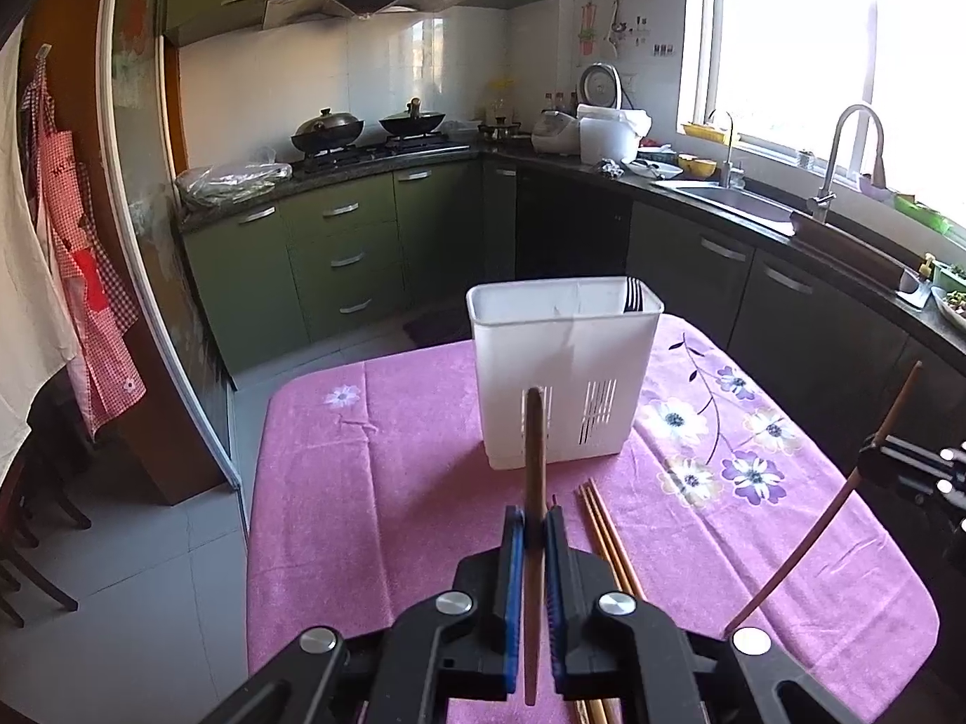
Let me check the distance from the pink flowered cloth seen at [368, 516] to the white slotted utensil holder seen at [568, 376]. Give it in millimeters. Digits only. 210
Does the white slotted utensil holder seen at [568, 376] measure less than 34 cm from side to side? yes
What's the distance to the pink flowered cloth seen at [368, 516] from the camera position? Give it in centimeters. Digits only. 35.3
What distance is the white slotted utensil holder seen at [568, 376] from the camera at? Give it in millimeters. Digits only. 334
